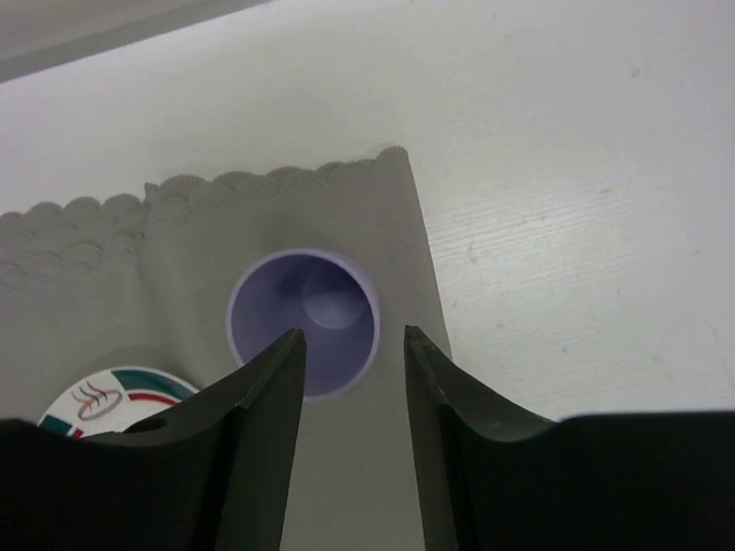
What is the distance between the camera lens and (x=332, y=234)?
1.070ft

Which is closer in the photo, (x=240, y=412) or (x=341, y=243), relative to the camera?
(x=240, y=412)

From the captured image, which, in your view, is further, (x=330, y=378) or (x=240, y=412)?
(x=330, y=378)

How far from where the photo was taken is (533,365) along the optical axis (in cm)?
31.7

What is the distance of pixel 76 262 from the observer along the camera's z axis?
1.174ft

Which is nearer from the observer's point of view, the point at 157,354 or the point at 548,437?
the point at 548,437

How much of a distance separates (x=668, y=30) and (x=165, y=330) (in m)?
0.43

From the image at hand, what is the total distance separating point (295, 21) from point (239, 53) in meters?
0.05

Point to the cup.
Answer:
[302,320]

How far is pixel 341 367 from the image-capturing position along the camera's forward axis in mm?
262

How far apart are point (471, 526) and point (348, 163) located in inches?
11.63

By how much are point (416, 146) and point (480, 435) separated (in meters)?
0.31

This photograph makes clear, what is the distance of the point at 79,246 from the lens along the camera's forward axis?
359mm

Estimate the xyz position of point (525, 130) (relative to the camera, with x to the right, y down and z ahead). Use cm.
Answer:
(11.5, -10.9, 33.3)

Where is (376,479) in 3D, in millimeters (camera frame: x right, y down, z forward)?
(4, 139, 314)

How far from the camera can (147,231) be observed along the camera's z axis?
31.9 cm

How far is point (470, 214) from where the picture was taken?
0.33m

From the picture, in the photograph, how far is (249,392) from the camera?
0.09 m
